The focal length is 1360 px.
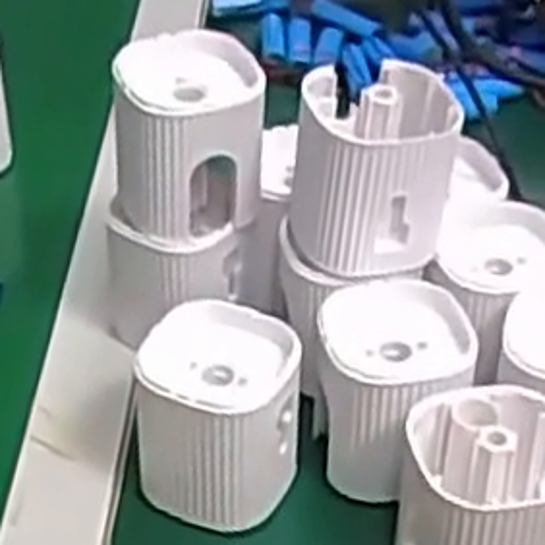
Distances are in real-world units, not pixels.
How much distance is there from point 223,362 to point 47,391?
101 mm

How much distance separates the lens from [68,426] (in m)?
0.549

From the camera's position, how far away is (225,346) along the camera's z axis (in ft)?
1.648

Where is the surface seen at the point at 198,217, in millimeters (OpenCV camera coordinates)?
(-32, -23, 575)

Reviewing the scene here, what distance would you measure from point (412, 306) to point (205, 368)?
0.082 metres

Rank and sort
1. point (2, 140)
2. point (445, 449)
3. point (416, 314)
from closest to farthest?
point (445, 449) → point (416, 314) → point (2, 140)

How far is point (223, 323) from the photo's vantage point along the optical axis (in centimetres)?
50.8

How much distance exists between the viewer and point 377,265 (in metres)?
0.525

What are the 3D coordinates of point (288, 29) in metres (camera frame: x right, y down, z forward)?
(0.010, -0.149, 0.837)

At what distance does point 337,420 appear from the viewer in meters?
0.495

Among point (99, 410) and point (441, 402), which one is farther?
point (99, 410)

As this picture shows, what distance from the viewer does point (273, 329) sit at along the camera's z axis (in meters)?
0.508

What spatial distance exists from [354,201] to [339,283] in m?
0.036

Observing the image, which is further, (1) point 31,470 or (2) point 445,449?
(1) point 31,470

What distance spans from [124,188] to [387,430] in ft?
0.501

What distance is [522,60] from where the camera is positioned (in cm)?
78.6

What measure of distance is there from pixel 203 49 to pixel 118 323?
0.420 ft

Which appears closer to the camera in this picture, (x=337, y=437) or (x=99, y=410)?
(x=337, y=437)

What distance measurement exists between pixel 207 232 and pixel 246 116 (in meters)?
0.064

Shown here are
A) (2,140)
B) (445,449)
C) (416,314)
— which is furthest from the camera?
(2,140)

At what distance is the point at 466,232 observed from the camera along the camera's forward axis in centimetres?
56.4

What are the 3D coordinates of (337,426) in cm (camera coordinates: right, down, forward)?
(2.3, 5.6, 49.6)

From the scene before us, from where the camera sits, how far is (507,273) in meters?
0.553
